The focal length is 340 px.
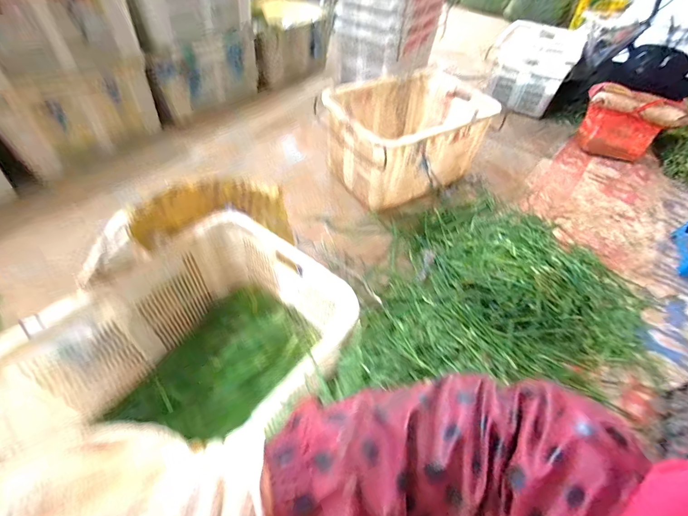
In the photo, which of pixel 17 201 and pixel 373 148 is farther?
pixel 17 201

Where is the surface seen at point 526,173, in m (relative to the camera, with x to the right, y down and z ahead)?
(0.835, -0.388, 1.556)

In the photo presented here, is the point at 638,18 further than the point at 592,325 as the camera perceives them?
Yes

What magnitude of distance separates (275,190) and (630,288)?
1.242 m

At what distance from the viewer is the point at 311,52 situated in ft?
6.415

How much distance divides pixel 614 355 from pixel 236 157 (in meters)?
1.555

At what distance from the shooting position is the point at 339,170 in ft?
4.814

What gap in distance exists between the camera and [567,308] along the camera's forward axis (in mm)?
1022

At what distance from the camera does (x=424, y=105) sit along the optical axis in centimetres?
153.8

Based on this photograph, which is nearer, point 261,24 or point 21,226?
point 21,226

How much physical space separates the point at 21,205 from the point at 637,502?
71.86 inches

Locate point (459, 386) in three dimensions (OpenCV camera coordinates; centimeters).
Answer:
(8.0, 8.9, 23.6)

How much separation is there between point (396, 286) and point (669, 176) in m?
1.425

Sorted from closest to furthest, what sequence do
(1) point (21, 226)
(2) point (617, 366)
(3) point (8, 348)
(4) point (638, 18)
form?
(3) point (8, 348) < (2) point (617, 366) < (1) point (21, 226) < (4) point (638, 18)

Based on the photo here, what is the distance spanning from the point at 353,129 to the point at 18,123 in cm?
117.0

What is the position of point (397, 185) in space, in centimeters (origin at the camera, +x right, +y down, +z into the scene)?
(19.8, -27.1, 127.1)

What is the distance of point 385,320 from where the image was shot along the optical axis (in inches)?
41.39

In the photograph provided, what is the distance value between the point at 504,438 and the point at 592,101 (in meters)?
1.904

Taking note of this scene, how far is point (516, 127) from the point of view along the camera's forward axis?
1894 mm

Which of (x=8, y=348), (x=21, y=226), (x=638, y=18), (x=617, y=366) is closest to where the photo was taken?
(x=8, y=348)

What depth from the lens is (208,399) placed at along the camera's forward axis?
80.8cm

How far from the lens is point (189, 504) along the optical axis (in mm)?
153

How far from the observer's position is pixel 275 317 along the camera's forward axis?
0.901 metres
